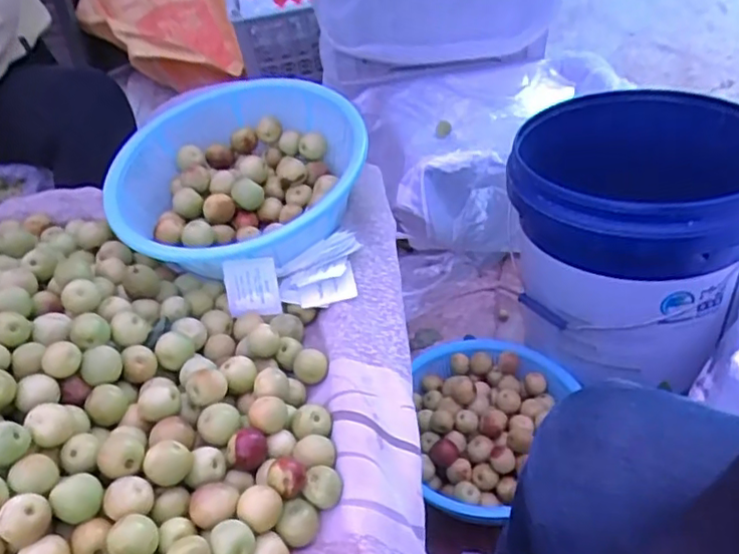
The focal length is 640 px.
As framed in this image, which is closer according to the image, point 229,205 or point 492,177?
point 229,205

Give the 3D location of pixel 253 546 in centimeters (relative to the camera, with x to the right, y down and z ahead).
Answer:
(-7.7, 18.0, 42.5)

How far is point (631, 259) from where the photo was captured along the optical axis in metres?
0.735

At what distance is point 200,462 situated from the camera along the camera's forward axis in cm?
46.5

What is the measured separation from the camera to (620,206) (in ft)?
2.294

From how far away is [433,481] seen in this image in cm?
82.5

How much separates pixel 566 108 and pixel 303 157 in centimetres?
49.2

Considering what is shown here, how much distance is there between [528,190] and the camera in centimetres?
79.5

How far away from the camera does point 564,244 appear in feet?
2.526

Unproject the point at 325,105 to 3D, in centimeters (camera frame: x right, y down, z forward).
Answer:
(-4.9, -19.3, 71.8)

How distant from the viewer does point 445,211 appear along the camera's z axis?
1148 mm

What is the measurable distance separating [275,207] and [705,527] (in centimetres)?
51.3

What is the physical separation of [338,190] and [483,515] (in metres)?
0.422

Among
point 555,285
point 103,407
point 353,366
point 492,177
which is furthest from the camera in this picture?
point 492,177

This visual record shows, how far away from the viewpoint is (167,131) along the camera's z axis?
0.706m

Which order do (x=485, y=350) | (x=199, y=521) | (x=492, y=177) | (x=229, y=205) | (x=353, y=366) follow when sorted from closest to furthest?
(x=199, y=521), (x=353, y=366), (x=229, y=205), (x=485, y=350), (x=492, y=177)

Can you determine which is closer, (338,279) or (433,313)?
(338,279)

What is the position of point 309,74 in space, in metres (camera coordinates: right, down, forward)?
(-0.153, -0.519, 1.637)

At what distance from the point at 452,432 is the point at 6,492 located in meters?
0.560

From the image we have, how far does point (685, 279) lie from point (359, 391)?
45.2 centimetres

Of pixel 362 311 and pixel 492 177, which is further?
pixel 492 177

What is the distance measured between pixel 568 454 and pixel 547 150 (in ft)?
2.360

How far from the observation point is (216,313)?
1.973ft
